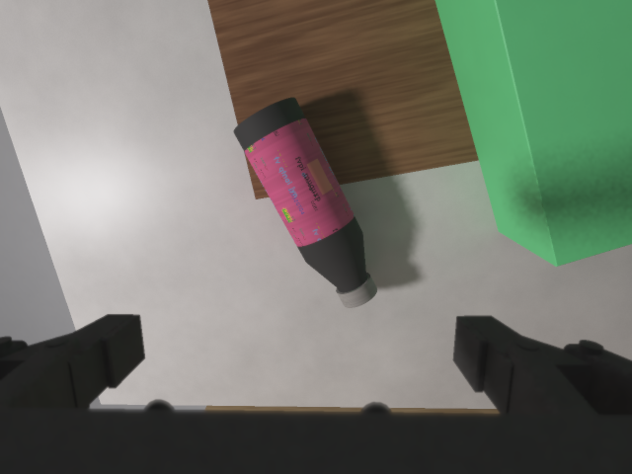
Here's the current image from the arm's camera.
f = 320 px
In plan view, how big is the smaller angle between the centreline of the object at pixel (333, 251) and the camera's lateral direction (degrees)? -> Roughly 62 degrees.
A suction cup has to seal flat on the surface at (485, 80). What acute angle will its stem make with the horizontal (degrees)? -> Roughly 0 degrees.
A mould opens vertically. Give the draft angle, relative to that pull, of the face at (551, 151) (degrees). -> Roughly 90 degrees.
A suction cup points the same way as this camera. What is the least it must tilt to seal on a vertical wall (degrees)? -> Roughly 72 degrees.
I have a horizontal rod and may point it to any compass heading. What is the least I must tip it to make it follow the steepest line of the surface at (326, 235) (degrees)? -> Roughly 8 degrees.
